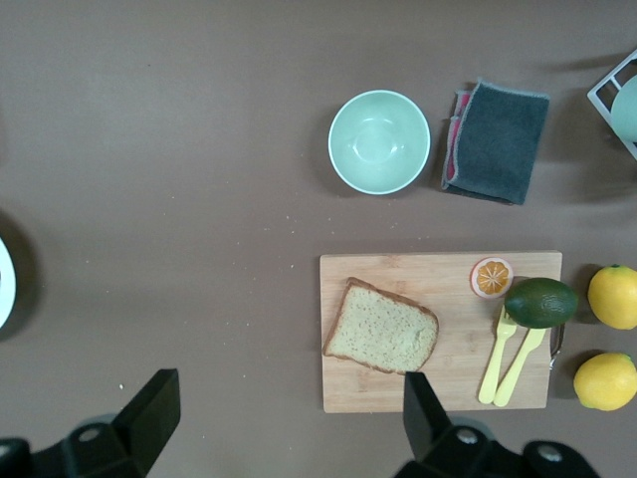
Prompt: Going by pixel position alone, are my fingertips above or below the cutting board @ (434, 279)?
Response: below

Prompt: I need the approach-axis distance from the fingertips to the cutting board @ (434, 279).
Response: about 35.8cm

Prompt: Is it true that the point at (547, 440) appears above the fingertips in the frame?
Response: no

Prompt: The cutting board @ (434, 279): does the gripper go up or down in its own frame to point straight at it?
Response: down

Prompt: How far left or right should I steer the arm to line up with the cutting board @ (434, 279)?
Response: right by 16.9cm

